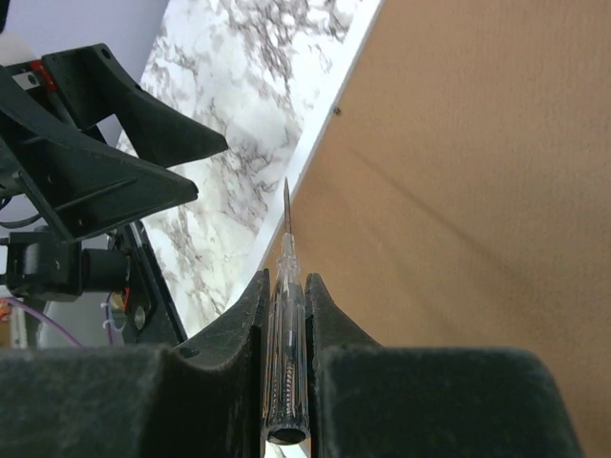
| depth of the spot at pixel (555, 61) | 17.4 centimeters. |
| the spot at pixel (389, 320) z-depth | 22.4 centimeters. |
| camera-to-spot at pixel (346, 138) distance | 26.0 centimeters. |
